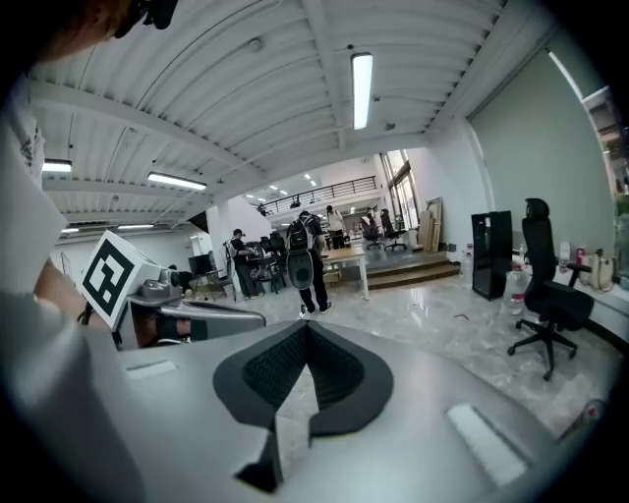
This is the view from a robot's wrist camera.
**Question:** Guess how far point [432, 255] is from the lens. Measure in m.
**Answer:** Approximately 2.681 metres.

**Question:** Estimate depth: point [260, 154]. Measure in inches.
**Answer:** Point [260, 154] sits about 86.3 inches away.

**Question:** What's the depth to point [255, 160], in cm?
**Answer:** It's about 266.2 centimetres away.

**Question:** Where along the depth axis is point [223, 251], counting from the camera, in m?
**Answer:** 4.072 metres or so.

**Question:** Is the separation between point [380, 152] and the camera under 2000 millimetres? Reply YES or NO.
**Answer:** NO

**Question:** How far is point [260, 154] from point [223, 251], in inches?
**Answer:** Roughly 123.0 inches in a straight line.

